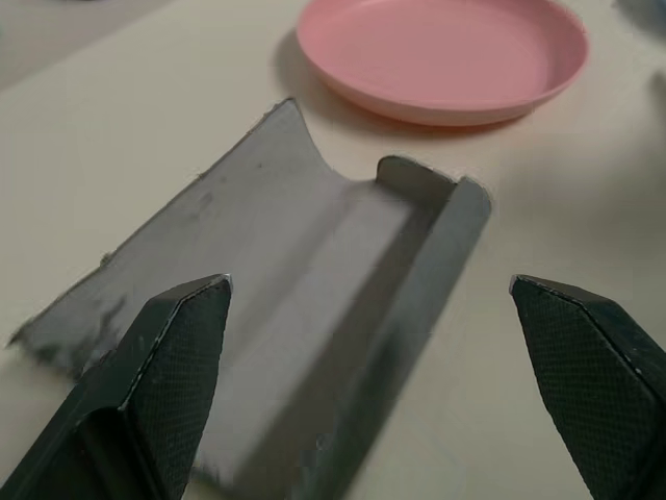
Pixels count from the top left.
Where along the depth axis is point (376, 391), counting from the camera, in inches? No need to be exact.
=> 5 in
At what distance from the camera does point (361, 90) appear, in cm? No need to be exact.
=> 23 cm
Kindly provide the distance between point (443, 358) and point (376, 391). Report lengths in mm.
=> 35 mm
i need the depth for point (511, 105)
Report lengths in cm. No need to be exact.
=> 23 cm
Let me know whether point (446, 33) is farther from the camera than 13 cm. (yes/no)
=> yes
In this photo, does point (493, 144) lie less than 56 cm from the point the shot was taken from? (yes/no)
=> yes
